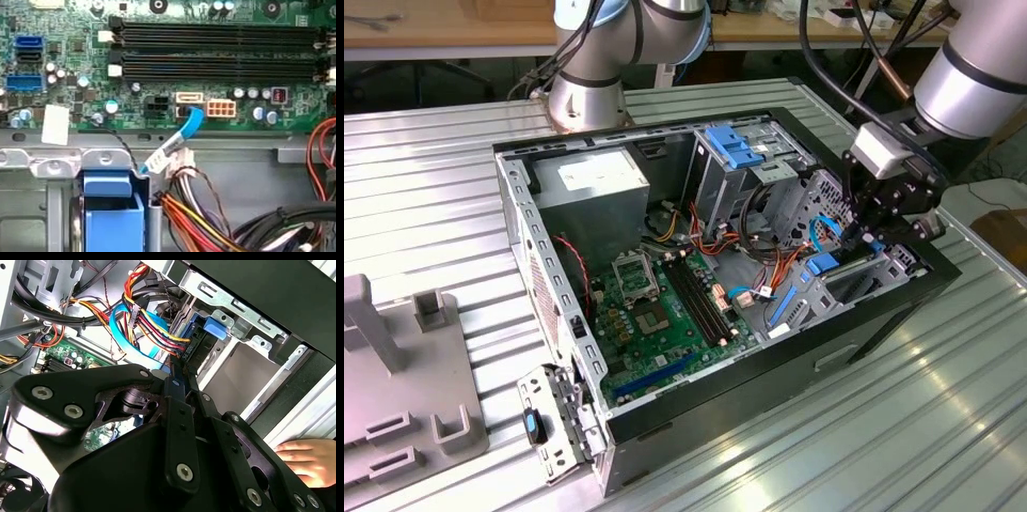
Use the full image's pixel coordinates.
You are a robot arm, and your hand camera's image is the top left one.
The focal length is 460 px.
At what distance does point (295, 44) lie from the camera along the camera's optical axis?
326 millimetres

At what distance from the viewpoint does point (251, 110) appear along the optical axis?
32.3 cm

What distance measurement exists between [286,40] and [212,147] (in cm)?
8.5

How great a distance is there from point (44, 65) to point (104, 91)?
1.67 inches

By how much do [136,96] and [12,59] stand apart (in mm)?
85

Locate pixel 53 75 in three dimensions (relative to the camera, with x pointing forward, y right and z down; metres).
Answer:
(0.296, -0.075, -0.033)

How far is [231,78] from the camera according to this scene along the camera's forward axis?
1.039 ft

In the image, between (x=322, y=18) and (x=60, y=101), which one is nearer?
(x=60, y=101)

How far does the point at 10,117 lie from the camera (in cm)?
29.1

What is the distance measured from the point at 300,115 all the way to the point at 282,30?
5.8cm

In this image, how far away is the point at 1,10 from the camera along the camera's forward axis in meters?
0.294

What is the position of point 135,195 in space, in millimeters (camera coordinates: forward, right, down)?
(175, -13, 27)

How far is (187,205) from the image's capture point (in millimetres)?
305

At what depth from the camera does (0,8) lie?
294mm

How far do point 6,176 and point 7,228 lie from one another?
1.44 inches

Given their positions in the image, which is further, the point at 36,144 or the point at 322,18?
the point at 322,18

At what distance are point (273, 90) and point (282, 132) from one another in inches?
1.32

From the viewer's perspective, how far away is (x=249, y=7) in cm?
32.7

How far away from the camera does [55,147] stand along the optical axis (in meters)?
0.298

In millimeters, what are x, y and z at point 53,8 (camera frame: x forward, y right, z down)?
(301, -75, -76)
